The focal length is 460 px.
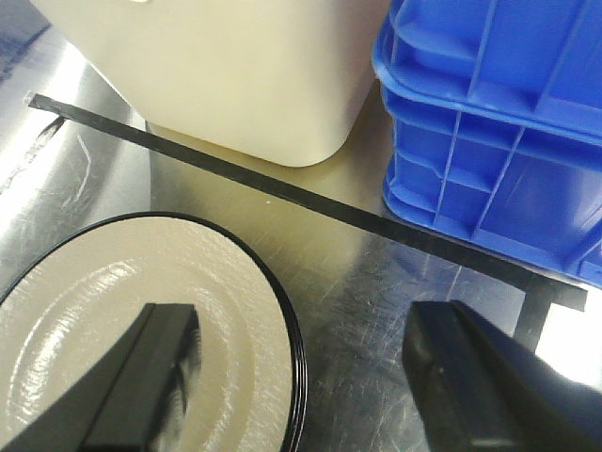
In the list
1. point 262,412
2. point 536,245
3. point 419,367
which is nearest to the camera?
point 419,367

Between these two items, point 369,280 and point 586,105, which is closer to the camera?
point 586,105

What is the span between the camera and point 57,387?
320mm

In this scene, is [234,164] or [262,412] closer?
[262,412]

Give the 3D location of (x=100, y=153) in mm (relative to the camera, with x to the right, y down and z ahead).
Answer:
(-196, -59, 459)

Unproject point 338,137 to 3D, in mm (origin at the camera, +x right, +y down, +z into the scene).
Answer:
(31, -63, 385)

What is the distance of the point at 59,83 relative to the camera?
0.51 metres

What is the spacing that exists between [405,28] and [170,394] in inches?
7.32

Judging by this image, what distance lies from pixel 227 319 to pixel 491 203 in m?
0.19

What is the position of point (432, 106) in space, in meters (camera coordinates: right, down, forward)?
(0.070, -0.057, 0.250)

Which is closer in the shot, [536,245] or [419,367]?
[419,367]

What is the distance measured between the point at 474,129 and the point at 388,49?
0.198 feet

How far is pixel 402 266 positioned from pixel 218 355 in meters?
0.15

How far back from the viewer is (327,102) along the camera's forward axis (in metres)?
0.33

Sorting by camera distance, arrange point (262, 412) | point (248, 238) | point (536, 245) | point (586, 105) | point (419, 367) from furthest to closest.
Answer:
point (248, 238) > point (536, 245) > point (262, 412) > point (586, 105) > point (419, 367)

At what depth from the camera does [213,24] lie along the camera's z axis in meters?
0.26

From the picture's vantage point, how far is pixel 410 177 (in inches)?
13.07

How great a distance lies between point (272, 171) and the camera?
0.41 m

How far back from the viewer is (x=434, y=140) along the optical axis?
274mm

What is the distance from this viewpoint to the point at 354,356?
1.101 feet

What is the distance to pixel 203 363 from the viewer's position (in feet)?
1.04

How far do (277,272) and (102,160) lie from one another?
21.6 cm

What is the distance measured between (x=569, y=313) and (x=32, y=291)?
1.251 ft
